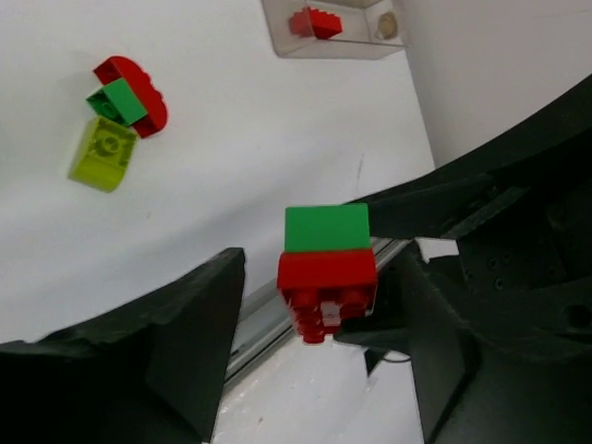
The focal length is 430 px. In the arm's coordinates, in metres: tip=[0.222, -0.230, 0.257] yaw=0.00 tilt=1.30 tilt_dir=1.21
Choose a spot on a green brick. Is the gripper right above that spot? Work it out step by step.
Green brick: pixel (335, 227)
Going straight down, the gripper lands at: (319, 260)
Gap right in the picture ~ 0.007 m
Gap up in the picture ~ 0.012 m
Picture right, in the arm's axes = (cos(yaw), sin(yaw)) = (cos(0.00), sin(0.00)) = (1.000, 0.000)
Picture up, in the arm's axes = (-sin(yaw), cos(yaw)) = (0.000, 1.000)
Move = gap right * picture right + gap up * picture up = 0.007 * (1.000, 0.000) + 0.012 * (0.000, 1.000) = (0.007, 0.012) m
New position = tip + move = (0.222, -0.230) + (0.007, 0.012) = (0.229, -0.218) m
Distance to move = sqrt(0.007**2 + 0.012**2) = 0.014 m
Lined up (within 0.02 m)? 0.014 < 0.02, so yes
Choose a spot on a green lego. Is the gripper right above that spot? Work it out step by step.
Green lego: pixel (108, 143)
Going straight down, the gripper lands at: (319, 260)
Gap right in the picture ~ 0.013 m (measured parallel to the ground, though from here the point appears left of the landing spot)
Gap up in the picture ~ 0.107 m
Picture right, in the arm's axes = (cos(yaw), sin(yaw)) = (cos(0.00), sin(0.00)) = (1.000, 0.000)
Picture up, in the arm's axes = (-sin(yaw), cos(yaw)) = (0.000, 1.000)
Move = gap right * picture right + gap up * picture up = 0.013 * (1.000, 0.000) + 0.107 * (0.000, 1.000) = (0.013, 0.107) m
New position = tip + move = (0.222, -0.230) + (0.013, 0.107) = (0.235, -0.123) m
Distance to move = sqrt(0.013**2 + 0.107**2) = 0.108 m
Lined up (within 0.02 m)? 0.108 >= 0.02, so no
